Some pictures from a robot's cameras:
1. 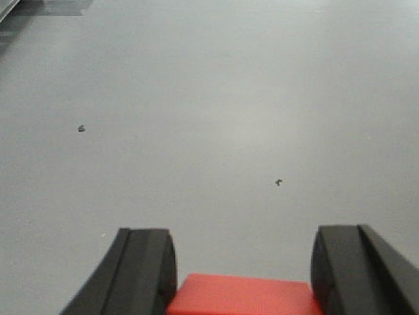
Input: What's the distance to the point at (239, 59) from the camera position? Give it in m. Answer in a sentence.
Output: Its depth is about 1.78 metres.
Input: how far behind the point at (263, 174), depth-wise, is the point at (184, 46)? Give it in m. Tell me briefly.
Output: 0.48 metres farther.
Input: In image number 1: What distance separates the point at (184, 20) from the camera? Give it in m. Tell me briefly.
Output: 2.01 metres or so.
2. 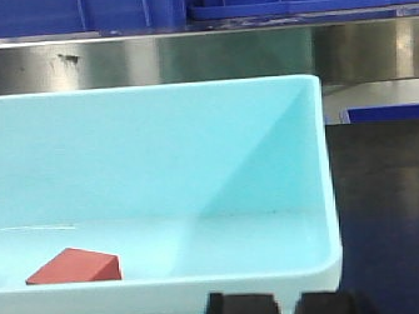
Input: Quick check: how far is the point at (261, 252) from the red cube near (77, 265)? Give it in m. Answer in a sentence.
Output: I get 0.12 metres.
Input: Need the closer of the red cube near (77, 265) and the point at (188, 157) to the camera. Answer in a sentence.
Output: Pretty sure it's the red cube near (77, 265).
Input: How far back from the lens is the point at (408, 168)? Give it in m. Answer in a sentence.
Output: I'd say 0.50 metres.
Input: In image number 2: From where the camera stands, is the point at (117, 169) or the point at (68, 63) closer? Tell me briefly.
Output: The point at (117, 169), I think.
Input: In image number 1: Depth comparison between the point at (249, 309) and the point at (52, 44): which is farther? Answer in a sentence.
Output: The point at (52, 44), it's more distant.
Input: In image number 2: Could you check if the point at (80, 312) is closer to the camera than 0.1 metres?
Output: No
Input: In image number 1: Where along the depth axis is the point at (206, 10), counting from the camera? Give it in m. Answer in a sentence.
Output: Its depth is about 2.04 metres.
